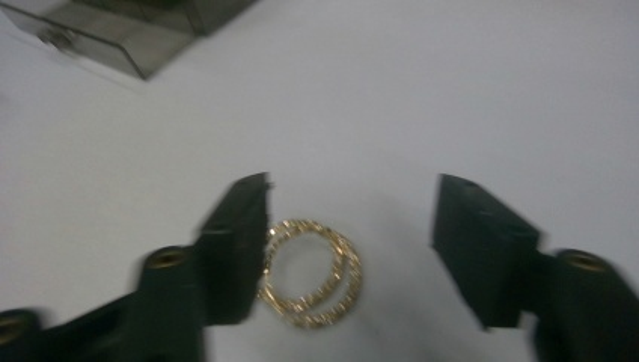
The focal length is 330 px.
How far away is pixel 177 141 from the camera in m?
0.213

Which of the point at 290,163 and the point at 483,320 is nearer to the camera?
the point at 483,320

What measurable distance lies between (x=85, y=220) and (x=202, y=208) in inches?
2.70

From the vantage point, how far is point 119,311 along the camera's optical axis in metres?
0.062

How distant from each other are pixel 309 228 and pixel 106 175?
137 mm

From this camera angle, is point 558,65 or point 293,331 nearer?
point 293,331

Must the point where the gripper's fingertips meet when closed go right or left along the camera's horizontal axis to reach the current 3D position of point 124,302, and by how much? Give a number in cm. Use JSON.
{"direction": "left", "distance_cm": 4.7}

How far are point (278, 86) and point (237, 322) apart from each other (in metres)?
0.189

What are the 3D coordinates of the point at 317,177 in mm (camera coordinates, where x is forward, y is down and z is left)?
(181, -3, 0)

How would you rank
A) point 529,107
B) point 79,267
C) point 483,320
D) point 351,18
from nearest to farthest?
point 483,320, point 79,267, point 529,107, point 351,18

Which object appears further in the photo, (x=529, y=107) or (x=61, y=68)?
(x=61, y=68)

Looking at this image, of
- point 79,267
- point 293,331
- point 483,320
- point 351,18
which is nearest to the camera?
point 483,320

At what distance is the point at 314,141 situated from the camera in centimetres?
19.8

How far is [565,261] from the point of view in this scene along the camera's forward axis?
0.214 ft

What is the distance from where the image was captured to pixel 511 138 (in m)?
0.180

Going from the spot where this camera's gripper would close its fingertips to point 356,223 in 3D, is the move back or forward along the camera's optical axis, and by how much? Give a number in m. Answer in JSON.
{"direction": "forward", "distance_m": 0.048}

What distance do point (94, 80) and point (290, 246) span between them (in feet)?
0.781

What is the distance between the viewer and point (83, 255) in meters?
0.168

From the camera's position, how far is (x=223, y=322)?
0.075 m

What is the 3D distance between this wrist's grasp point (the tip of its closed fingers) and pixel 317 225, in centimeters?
5.2

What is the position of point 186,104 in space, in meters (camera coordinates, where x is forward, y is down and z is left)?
(0.236, -0.056, 0.096)

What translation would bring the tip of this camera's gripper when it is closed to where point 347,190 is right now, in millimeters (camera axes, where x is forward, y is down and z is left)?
(61, -4, -6)

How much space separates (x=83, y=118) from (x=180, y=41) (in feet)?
0.329

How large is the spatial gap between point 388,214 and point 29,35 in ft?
1.367

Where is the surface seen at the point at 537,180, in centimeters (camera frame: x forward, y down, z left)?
(16.2, -0.1, -10.9)

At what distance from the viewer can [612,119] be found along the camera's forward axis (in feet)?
0.587

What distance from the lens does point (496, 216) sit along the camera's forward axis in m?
0.074
